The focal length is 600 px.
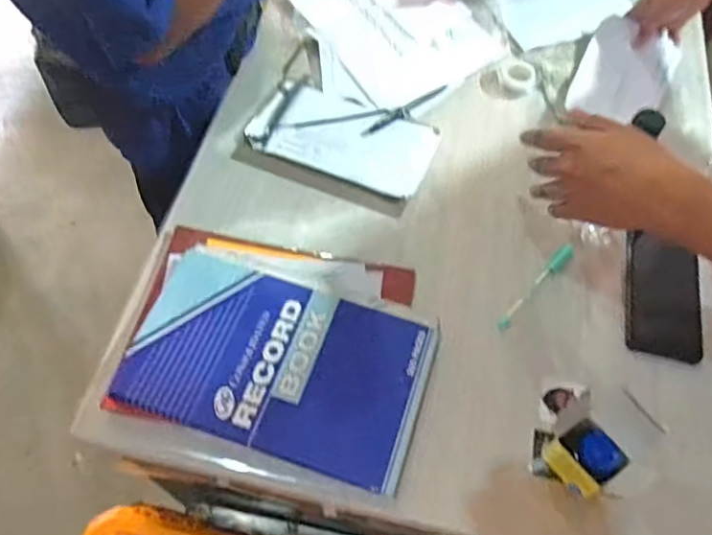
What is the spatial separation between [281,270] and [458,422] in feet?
0.786

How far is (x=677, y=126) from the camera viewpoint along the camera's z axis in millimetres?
820

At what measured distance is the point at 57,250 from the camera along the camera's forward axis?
1.630 meters

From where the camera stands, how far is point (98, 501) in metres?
1.350

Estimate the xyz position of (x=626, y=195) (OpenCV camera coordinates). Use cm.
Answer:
(21.9, -5.9, 48.2)

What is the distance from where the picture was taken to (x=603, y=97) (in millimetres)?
789

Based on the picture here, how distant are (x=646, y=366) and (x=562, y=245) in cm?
15.9

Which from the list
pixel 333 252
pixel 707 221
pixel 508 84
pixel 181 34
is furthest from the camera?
pixel 508 84

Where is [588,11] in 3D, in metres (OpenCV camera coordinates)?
(0.360, -0.395, 0.917)

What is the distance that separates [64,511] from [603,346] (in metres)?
1.213

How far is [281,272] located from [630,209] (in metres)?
0.344

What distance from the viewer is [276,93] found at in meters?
0.787

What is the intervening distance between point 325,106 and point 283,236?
0.654ft

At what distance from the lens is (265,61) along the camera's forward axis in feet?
2.668

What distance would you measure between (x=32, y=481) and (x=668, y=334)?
4.236 feet

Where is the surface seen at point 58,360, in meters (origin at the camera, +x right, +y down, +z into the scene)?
(-0.685, 0.213, 1.381)

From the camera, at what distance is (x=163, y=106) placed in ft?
2.464

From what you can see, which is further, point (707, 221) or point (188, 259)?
point (188, 259)

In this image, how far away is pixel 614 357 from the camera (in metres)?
0.627

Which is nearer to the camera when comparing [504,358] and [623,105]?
[504,358]

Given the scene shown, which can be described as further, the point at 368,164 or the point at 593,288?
the point at 368,164

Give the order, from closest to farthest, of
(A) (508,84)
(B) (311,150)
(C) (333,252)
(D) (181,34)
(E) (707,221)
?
1. (E) (707,221)
2. (D) (181,34)
3. (C) (333,252)
4. (B) (311,150)
5. (A) (508,84)

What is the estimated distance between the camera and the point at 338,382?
0.581 meters
